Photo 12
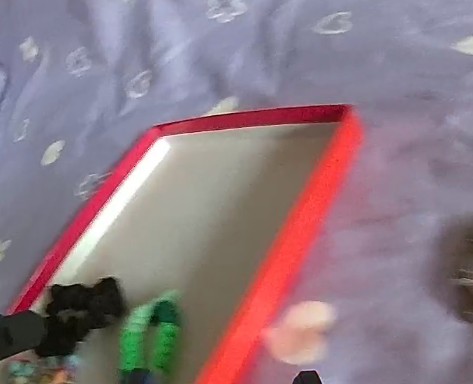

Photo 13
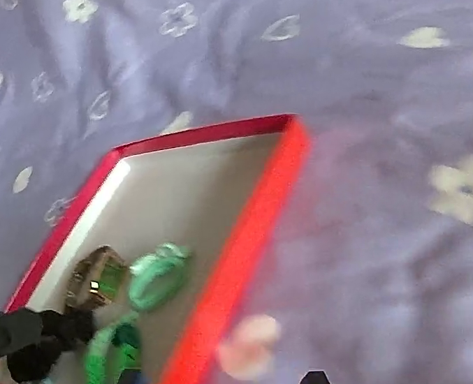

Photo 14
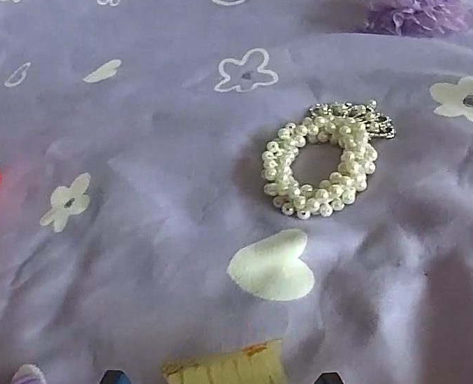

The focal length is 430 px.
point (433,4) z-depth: 256 millimeters
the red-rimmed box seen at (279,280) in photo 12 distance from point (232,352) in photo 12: 48 millimeters
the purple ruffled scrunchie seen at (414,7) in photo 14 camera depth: 260 millimeters
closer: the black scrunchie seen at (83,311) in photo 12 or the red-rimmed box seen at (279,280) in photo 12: the red-rimmed box
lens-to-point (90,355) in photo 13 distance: 247 millimeters
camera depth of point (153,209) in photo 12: 361 millimeters
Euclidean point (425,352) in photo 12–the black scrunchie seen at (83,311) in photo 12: 224 millimeters
